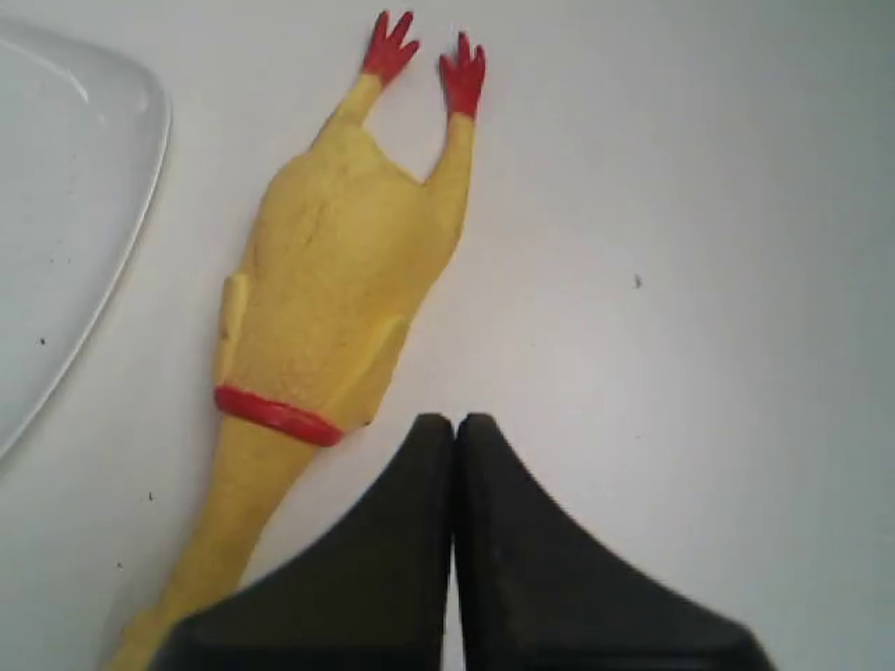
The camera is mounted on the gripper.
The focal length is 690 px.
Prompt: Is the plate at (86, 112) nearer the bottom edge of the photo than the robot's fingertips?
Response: No.

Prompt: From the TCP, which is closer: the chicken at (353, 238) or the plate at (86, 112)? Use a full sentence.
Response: Given the chicken at (353, 238) and the plate at (86, 112), the closer one to the gripper is the chicken.

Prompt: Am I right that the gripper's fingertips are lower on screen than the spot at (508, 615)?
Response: No.

